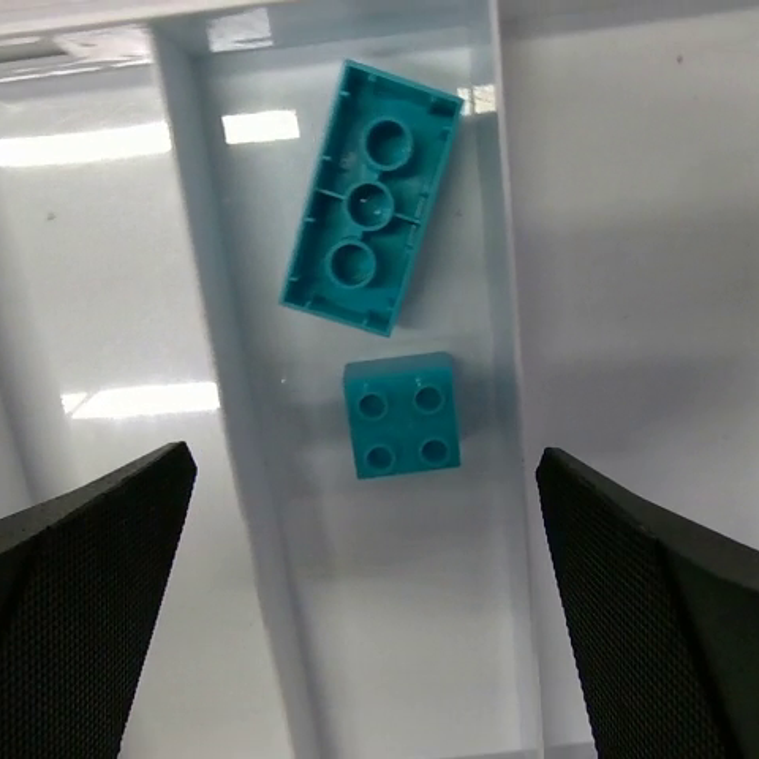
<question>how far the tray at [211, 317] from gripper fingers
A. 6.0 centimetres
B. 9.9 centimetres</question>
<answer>A.</answer>
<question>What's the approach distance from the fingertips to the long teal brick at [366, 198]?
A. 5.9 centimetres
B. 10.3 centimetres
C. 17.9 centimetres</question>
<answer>A.</answer>
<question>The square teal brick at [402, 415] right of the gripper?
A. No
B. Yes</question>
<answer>B.</answer>
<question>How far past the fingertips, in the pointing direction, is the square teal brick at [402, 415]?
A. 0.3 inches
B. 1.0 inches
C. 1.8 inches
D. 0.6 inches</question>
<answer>B.</answer>
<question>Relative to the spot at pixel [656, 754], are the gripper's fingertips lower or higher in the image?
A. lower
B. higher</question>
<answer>B.</answer>
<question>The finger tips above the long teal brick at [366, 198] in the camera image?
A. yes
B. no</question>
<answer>B.</answer>
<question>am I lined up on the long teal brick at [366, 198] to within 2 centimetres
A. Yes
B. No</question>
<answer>B.</answer>
